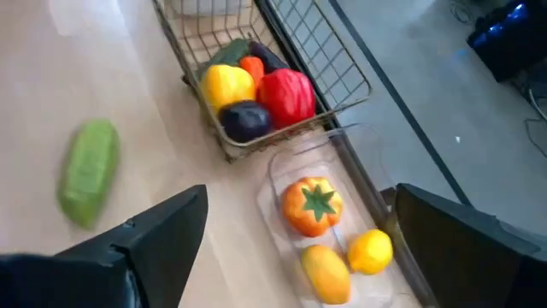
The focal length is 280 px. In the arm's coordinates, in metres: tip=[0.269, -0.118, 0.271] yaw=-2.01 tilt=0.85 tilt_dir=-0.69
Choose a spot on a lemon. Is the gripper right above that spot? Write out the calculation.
Lemon: pixel (370, 253)
Spot straight below the gripper: (220, 262)
Gap right in the picture ≈ 0.189 m
Gap up in the picture ≈ 0.014 m
Picture right, in the arm's axes = (cos(yaw), sin(yaw)) = (cos(-2.01), sin(-2.01)) = (-0.425, -0.905)
Picture up, in the arm's axes = (-sin(yaw), cos(yaw)) = (0.905, -0.425)
Move = gap right · picture right + gap up · picture up = 0.189 · (-0.425, -0.905) + 0.014 · (0.905, -0.425) = (-0.068, -0.177) m
Target = tip + move = (0.269, -0.118) + (-0.068, -0.177) = (0.201, -0.295) m
Distance to move = √((-0.068)² + (-0.177)²) = 0.190 m
Lined up (within 0.02 m)? 0.190 ≥ 0.02, so no
